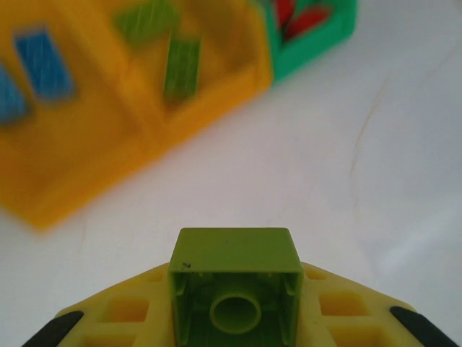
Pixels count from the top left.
<question>The blue lego at x=48, y=75 doesn't move. Which way, right or left, does the lime green brick at x=236, y=278 need to travel in the image to reach it?</question>
<answer>Left</answer>
<question>Seen from the camera, does the blue lego at x=48, y=75 have to move closer or farther to get over to the lime green brick at x=236, y=278?</question>
<answer>Closer</answer>
<question>As seen in the frame, should the lime green brick at x=236, y=278 be carried up or down to reach the blue lego at x=48, y=75?</question>
<answer>Up</answer>
<question>is the blue lego at x=48, y=75 narrow enough for a gripper opening of 1.6cm? True or false?</question>
<answer>False</answer>
